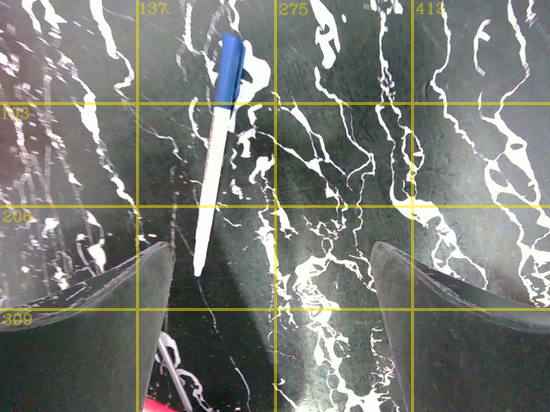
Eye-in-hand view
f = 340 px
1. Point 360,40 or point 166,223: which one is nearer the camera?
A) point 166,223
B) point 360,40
B) point 360,40
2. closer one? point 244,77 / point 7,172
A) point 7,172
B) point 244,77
B) point 244,77
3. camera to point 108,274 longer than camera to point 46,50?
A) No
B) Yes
A) No
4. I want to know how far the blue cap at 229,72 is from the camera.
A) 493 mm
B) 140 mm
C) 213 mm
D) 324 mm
C) 213 mm
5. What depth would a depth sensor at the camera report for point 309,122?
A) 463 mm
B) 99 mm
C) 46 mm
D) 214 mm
D) 214 mm
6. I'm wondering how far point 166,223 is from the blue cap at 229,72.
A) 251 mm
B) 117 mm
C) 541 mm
B) 117 mm
